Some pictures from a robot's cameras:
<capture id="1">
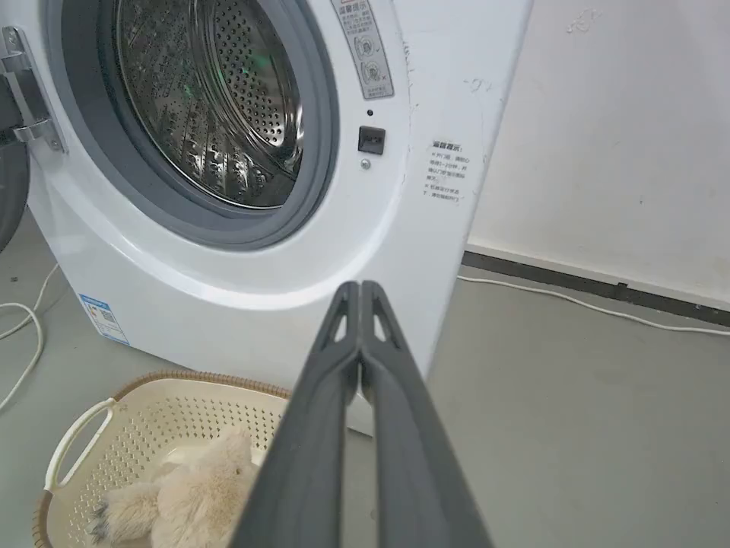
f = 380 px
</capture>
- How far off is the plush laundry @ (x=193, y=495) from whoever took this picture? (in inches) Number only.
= 13.6
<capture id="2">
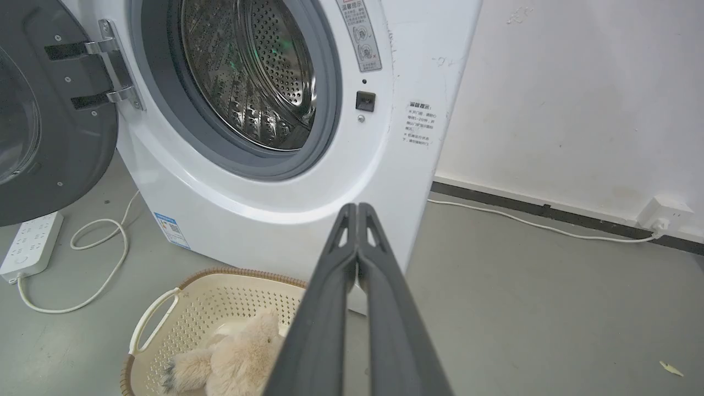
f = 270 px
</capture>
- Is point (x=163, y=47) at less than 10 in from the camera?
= no
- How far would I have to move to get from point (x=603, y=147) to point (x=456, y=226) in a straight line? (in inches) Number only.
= 17.3
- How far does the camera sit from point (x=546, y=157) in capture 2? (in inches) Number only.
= 30.0
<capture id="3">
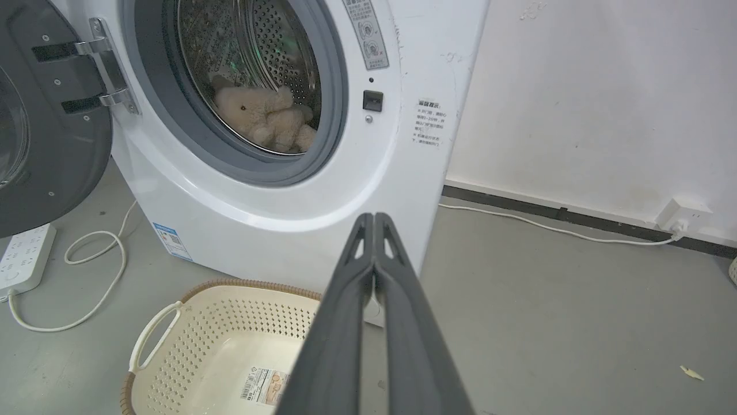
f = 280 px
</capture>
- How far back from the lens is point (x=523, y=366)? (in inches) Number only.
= 21.7
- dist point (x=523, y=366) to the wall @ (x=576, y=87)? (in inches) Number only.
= 25.7
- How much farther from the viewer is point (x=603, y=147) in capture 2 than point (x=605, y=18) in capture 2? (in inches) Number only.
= 5.7
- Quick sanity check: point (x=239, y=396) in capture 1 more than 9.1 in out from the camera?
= yes
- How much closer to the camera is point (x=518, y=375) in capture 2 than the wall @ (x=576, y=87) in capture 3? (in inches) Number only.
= 6.0
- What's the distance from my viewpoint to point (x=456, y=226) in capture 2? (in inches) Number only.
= 33.0
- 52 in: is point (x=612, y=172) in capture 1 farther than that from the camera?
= no
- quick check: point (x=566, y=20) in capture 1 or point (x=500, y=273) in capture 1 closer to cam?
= point (x=566, y=20) in capture 1
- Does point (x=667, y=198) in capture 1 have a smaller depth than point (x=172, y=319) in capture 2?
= no
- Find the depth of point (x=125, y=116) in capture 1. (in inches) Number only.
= 18.3
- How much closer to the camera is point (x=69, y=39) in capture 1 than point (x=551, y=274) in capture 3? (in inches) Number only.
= 14.5
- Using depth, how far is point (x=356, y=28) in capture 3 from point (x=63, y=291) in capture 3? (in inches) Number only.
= 35.1
